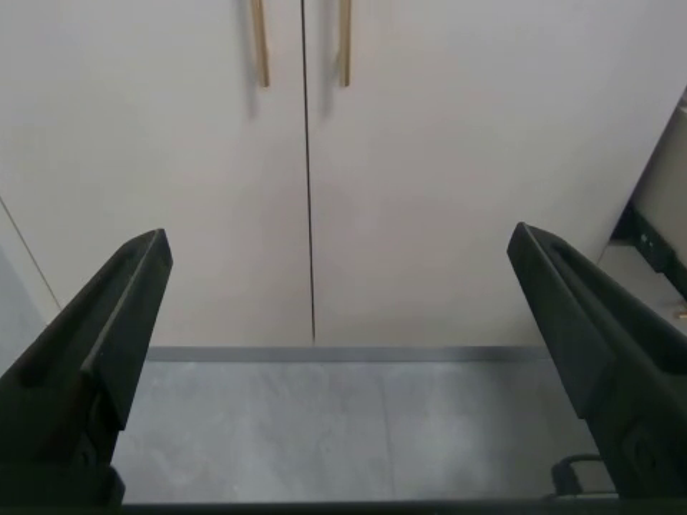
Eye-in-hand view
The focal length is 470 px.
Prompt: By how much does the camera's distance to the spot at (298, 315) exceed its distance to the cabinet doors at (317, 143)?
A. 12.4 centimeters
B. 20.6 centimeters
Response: B

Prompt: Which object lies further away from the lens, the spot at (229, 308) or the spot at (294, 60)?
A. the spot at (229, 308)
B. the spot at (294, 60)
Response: A

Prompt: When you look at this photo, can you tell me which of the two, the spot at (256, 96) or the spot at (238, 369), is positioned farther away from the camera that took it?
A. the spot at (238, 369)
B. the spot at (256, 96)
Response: A

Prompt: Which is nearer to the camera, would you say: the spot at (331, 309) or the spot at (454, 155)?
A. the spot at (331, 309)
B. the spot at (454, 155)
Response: B

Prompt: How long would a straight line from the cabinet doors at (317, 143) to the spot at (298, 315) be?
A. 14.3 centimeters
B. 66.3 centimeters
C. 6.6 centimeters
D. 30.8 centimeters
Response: D

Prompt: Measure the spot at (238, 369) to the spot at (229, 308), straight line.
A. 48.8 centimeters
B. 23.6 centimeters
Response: B

